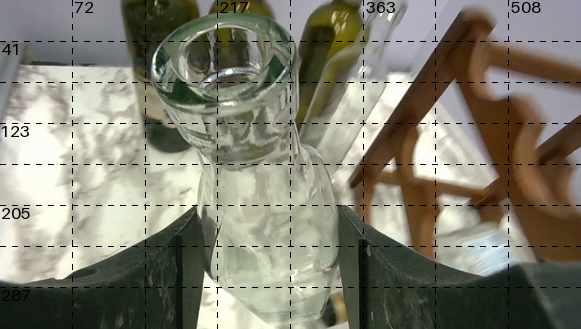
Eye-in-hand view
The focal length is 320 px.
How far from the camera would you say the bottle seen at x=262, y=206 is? 4.2 inches
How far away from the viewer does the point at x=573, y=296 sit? 1.3 inches
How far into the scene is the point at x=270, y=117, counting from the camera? 3.3 inches
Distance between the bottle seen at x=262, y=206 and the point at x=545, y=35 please 23.0 inches
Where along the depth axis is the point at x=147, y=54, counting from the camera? 12.4 inches
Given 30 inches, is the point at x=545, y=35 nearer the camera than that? Yes
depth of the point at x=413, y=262 3.1 inches
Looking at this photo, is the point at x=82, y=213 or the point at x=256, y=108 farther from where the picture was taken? The point at x=82, y=213
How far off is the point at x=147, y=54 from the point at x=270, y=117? 11.3 inches
